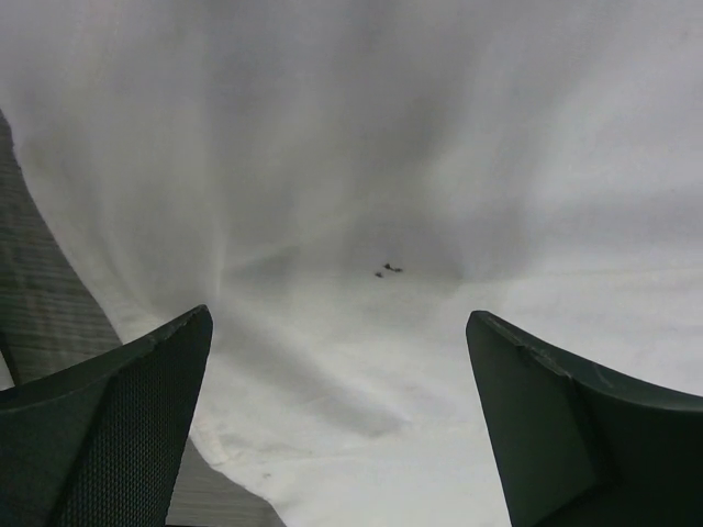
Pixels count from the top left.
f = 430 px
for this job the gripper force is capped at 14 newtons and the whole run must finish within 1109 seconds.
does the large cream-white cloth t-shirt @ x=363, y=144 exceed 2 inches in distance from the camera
yes
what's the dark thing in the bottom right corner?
a gripper finger
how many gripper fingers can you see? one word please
two
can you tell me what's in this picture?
a gripper's two dark fingers are over a piece of white fabric with a few small dark marks on it, lying on a grey wood-look surface.
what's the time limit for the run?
1109 seconds
